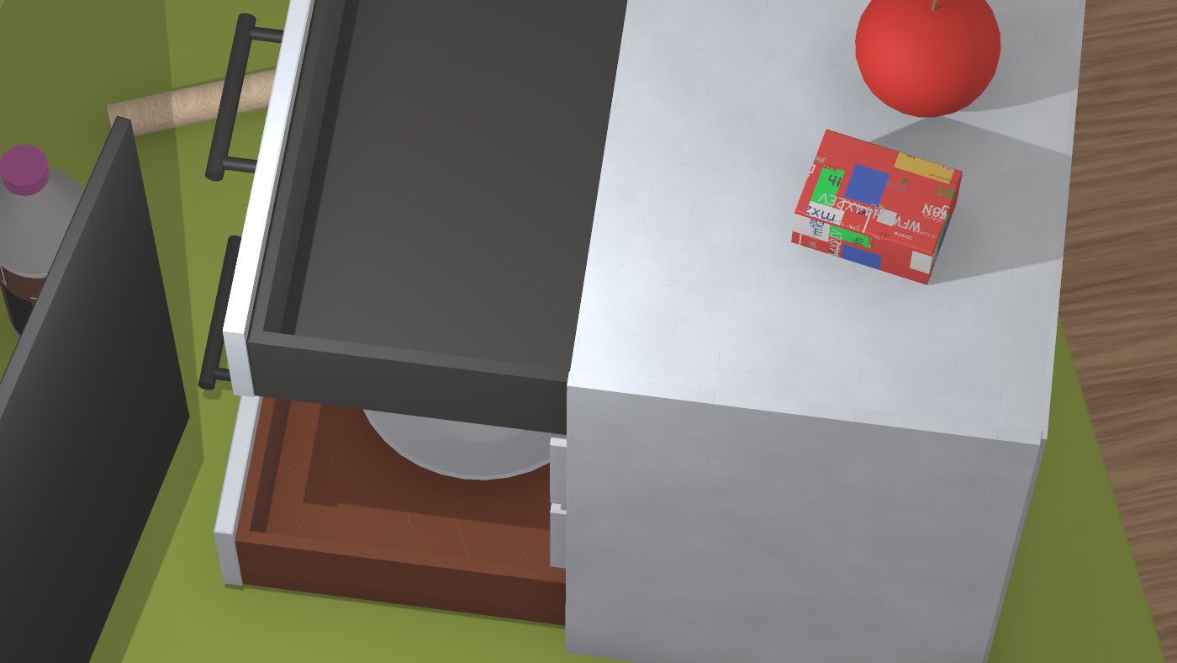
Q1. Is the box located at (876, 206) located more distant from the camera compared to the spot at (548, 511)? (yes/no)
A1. No.

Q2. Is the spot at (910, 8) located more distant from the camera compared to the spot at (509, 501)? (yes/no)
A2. No.

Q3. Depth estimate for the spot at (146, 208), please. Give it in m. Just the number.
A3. 2.08

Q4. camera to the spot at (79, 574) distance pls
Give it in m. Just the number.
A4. 2.16

